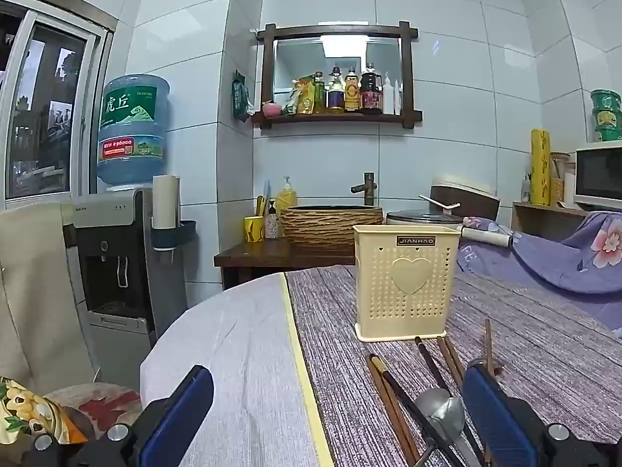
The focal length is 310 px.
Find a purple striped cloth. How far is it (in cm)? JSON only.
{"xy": [536, 354], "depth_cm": 35.9}
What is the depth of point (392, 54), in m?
1.199
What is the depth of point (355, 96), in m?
1.185
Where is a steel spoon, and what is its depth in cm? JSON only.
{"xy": [436, 409], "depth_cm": 26.8}
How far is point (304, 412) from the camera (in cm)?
27.9
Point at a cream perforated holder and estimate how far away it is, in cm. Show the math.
Location: (404, 284)
Edges: (355, 283), (452, 281)
Size in pixels = sqrt((452 - 355)^2 + (283 - 281)^2) = 97 px
True size: about 13.5 cm
Distance = focal length * true size / size in pixels = 310 * 13.5 / 97 = 43.1 cm
